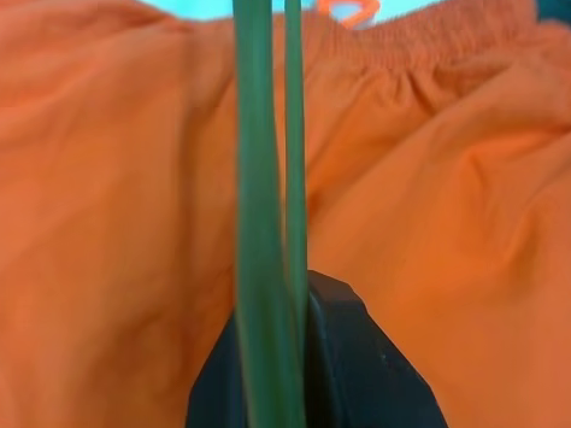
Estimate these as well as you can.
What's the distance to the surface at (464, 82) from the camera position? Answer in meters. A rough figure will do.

Depth: 0.19 m.

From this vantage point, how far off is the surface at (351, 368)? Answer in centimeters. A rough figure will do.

Looks like 7 cm.

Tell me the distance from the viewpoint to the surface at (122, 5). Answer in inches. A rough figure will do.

The surface at (122, 5) sits about 8 in away.

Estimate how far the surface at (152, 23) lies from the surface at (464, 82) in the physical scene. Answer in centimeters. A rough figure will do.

I'd say 13 cm.

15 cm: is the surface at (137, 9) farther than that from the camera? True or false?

True.

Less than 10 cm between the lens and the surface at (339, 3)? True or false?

False.

